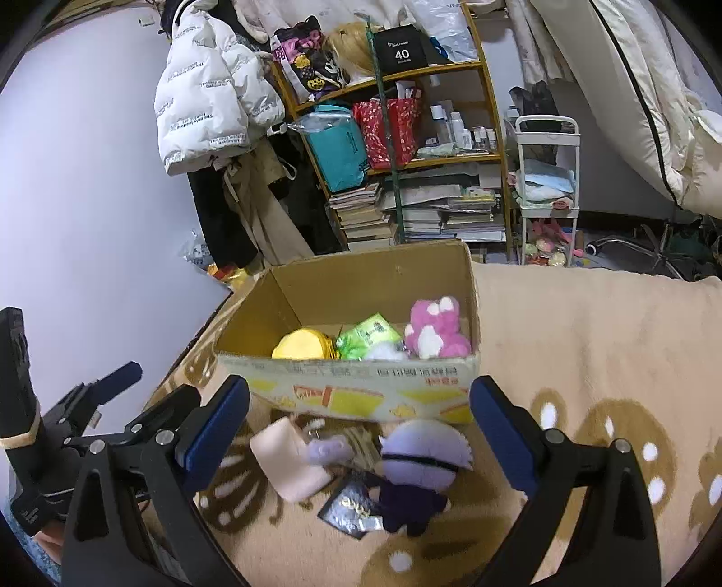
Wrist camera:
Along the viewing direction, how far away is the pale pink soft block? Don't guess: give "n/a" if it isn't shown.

0.216 metres.

